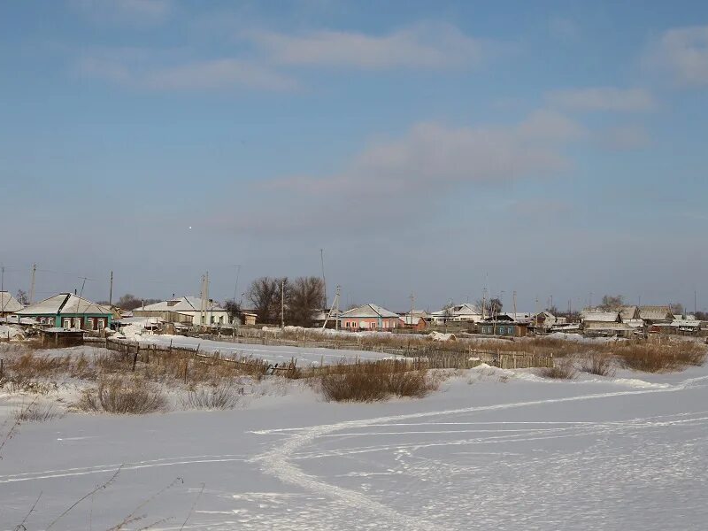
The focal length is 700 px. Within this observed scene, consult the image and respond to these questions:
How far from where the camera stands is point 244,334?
66984mm

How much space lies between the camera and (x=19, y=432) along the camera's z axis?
14377mm

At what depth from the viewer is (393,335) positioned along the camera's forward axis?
70.3 m

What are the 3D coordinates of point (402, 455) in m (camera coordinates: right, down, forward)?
(0.89, 3.49, 12.91)

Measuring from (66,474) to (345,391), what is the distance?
39.3 feet

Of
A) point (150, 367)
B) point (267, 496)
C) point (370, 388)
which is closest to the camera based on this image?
point (267, 496)

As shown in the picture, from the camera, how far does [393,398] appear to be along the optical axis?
2263 cm

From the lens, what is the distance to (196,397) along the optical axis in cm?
1979

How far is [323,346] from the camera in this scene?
2123 inches

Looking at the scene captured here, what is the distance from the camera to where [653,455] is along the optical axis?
12.7 metres

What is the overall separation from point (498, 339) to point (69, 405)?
54.9 meters

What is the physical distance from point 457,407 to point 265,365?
32.2 ft

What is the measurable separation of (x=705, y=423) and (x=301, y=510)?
1264cm

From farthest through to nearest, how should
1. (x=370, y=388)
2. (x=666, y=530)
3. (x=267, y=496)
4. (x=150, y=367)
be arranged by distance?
(x=150, y=367), (x=370, y=388), (x=267, y=496), (x=666, y=530)

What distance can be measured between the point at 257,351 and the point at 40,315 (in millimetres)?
28496

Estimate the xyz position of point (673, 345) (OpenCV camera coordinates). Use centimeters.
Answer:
(2400, 601, 5281)

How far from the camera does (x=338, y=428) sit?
16450mm

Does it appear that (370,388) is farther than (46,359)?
No

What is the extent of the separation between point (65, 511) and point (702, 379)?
34.0m

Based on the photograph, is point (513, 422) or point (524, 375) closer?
point (513, 422)

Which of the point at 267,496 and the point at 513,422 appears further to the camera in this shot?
the point at 513,422

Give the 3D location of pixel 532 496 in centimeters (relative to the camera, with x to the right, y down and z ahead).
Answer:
(244, 317, 961)

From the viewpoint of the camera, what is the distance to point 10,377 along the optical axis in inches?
845
